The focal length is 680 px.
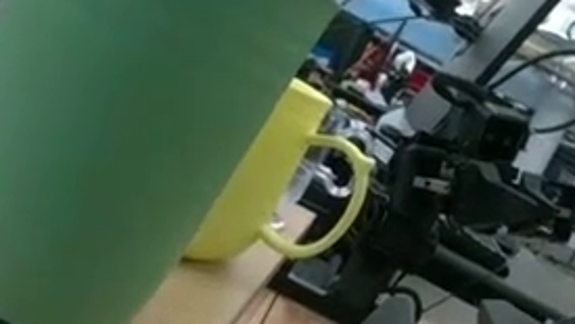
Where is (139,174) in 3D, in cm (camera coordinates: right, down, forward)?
(-3.8, 0.4, 18.5)

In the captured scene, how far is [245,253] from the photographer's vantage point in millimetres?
383

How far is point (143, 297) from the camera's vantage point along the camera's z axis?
22.0 cm

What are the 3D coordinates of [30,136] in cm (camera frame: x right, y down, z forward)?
(-6.3, -0.6, 18.1)

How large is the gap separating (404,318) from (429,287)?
687mm

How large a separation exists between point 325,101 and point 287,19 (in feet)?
0.46

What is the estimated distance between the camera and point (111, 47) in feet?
0.56

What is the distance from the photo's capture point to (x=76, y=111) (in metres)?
0.18

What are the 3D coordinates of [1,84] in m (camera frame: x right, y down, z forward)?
(-0.071, -0.019, 0.183)

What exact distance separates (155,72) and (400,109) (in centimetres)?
70.9

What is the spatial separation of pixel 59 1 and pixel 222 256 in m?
0.19

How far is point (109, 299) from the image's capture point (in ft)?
0.68

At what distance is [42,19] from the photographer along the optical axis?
6.79 inches

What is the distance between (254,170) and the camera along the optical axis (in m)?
0.32

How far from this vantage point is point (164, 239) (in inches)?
8.04

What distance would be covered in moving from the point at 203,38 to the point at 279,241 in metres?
0.19

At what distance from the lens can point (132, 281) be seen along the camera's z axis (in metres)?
0.21
